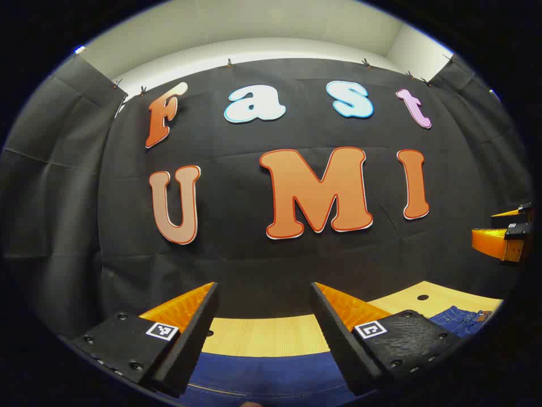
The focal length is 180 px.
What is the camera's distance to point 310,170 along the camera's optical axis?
2.067 ft

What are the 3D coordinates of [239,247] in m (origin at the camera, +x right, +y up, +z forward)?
(-0.118, -0.184, 0.644)

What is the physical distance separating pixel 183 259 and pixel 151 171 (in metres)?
0.449

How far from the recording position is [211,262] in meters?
0.644

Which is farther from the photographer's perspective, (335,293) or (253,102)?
(253,102)

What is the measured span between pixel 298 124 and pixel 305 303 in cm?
83.5

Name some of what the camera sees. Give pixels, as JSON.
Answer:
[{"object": "jeans", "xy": [263, 379]}]

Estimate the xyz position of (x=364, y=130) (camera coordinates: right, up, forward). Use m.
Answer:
(0.393, 0.349, 0.629)

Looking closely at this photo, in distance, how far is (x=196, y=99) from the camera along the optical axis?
67.5 cm

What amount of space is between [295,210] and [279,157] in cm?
22.2

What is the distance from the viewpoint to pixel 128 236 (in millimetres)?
615

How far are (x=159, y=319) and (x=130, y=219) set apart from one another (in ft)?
2.592

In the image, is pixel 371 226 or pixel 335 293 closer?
pixel 335 293

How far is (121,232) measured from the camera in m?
0.612

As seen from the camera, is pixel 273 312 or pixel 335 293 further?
pixel 273 312

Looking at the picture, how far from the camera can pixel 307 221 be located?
63.2 centimetres

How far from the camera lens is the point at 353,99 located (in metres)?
0.631

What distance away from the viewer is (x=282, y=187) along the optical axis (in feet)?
2.061
